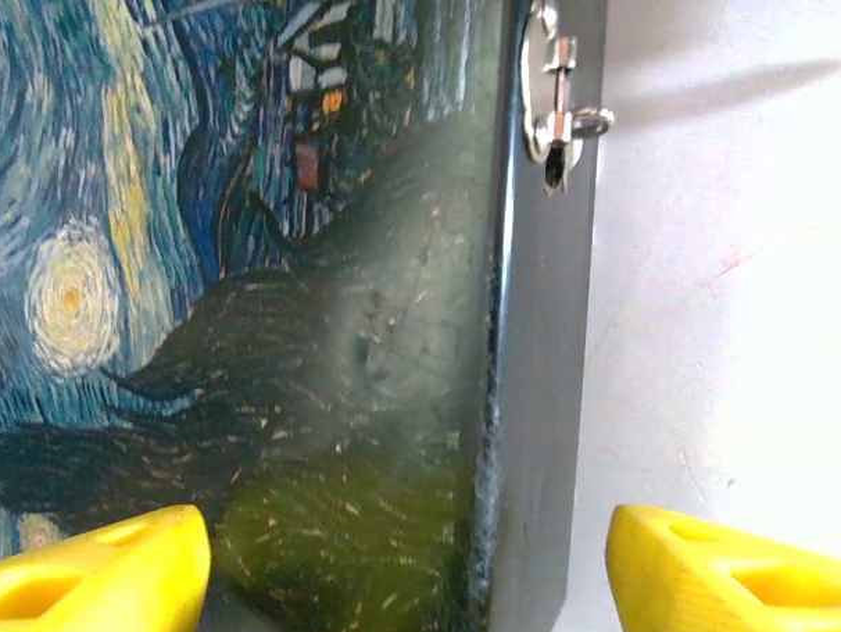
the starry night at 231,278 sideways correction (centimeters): 2.7 left
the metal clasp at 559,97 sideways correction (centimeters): 1.9 right
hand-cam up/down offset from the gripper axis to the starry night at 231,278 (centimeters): 4.4 up
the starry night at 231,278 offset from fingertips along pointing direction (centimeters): 0.9
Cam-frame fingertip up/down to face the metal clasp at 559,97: up
